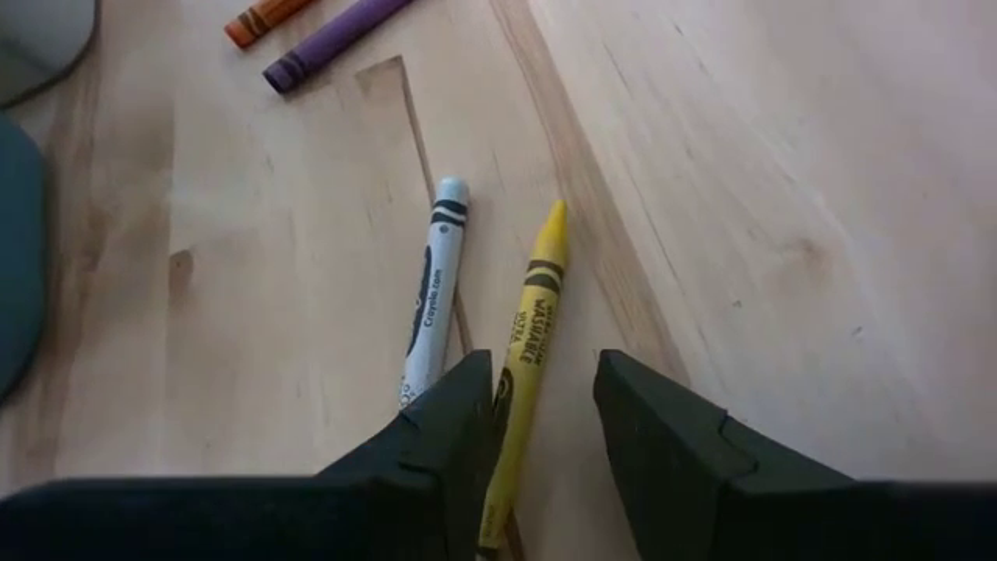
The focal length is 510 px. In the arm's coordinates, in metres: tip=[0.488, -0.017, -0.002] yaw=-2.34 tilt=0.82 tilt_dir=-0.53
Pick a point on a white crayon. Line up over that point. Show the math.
White crayon: at (432, 292)
Spot straight below the gripper: (550, 374)
Error right in the picture: about -0.027 m
Error up in the picture: about 0.020 m
Picture right, in the arm's axes = (cos(yaw), sin(yaw)) = (cos(-2.34), sin(-2.34)) = (-0.696, -0.718)
Picture up, in the arm's axes = (-sin(yaw), cos(yaw)) = (0.718, -0.696)
Move = error right * picture right + error up * picture up = -0.027 * (-0.696, -0.718) + 0.020 * (0.718, -0.696) = (0.033, 0.005) m
Target = tip + move = (0.488, -0.017) + (0.033, 0.005) = (0.521, -0.012) m
Length of the move = sqrt(0.033^2 + 0.005^2) = 0.033 m
Lined up before moving (within 0.02 m)? 0.033 >= 0.02, so no
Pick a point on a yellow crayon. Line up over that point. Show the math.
Yellow crayon: at (527, 337)
Spot straight below the gripper: (550, 374)
Error right in the picture: about -0.004 m
Error up in the picture: about 0.007 m
Picture right, in the arm's axes = (cos(yaw), sin(yaw)) = (cos(-2.34), sin(-2.34)) = (-0.696, -0.718)
Picture up, in the arm's axes = (-sin(yaw), cos(yaw)) = (0.718, -0.696)
Move = error right * picture right + error up * picture up = -0.004 * (-0.696, -0.718) + 0.007 * (0.718, -0.696) = (0.008, -0.002) m
Target = tip + move = (0.488, -0.017) + (0.008, -0.002) = (0.496, -0.019) m
Length of the move = sqrt(0.008^2 + (-0.002)^2) = 0.008 m
Lined up before moving (within 0.02 m)? 0.008 < 0.02, so yes
